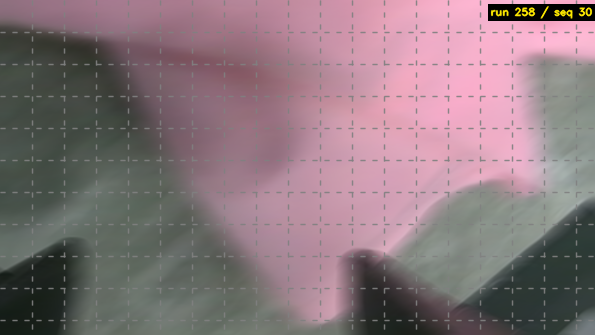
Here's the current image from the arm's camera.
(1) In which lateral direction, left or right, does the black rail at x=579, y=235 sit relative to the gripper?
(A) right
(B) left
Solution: A
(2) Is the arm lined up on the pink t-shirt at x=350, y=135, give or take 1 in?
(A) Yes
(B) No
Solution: B
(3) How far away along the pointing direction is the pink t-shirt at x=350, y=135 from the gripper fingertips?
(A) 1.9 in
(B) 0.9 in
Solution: A
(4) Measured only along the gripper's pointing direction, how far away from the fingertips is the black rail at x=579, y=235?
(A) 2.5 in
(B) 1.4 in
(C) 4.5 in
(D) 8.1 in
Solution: C
